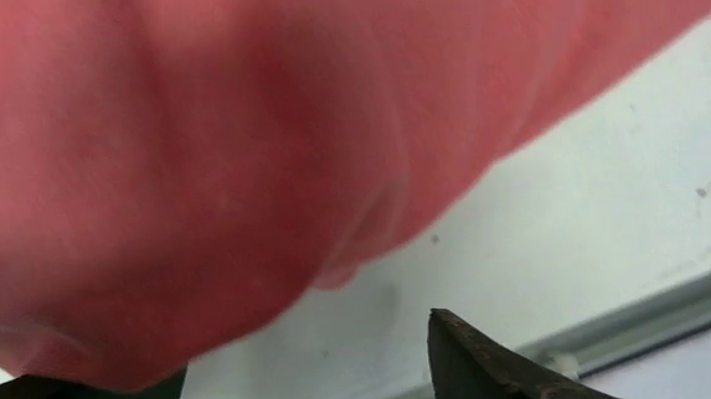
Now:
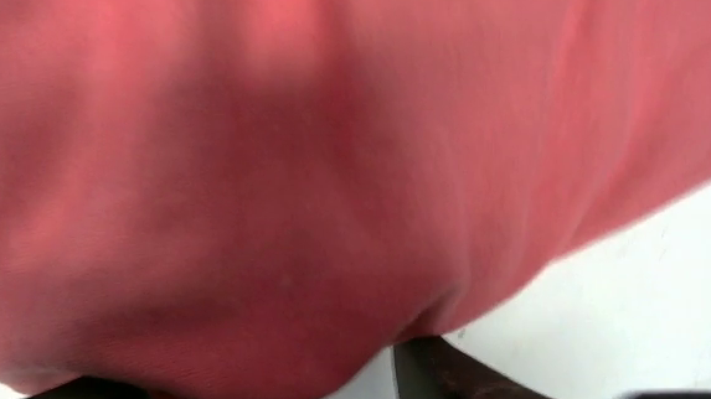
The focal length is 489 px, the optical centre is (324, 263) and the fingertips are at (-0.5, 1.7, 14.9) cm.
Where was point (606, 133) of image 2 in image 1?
out of view
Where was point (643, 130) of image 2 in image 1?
out of view
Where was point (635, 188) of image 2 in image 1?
[596, 57]
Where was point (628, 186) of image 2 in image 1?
[588, 56]
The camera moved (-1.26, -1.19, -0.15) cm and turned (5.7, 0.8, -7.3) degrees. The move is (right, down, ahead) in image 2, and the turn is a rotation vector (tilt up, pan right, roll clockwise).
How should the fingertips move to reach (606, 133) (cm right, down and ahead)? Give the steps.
In image 1: out of view, so can't triangulate
Depth ~ 13.2 cm
Right of the camera = (x - centre x) * depth / focal length = (606 - 324) * 13.2 / 489 = 7.6 cm
Down from the camera = (y - centre y) * depth / focal length = (133 - 263) * 13.2 / 489 = -3.5 cm
From the fingertips = (right, down, depth) - fingertips = (7.6, -3.5, 13.2) - (-0.5, 1.7, 14.9) = (8.1, -5.2, -1.7) cm
Between the fingers? no
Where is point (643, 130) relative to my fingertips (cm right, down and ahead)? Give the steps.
In image 1: out of view, so can't triangulate
Depth ~ 13.7 cm
Right of the camera ~ 9.1 cm
Down from the camera ~ -3.8 cm
From the fingertips = (right, down, depth) - fingertips = (9.1, -3.8, 13.7) - (-0.5, 1.7, 14.9) = (9.6, -5.5, -1.2) cm
Between the fingers? no
